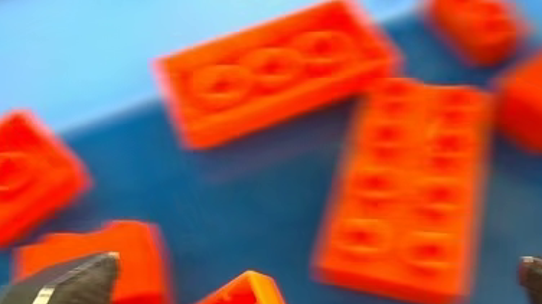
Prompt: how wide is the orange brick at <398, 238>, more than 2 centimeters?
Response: yes

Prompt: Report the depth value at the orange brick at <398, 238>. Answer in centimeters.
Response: 13.8

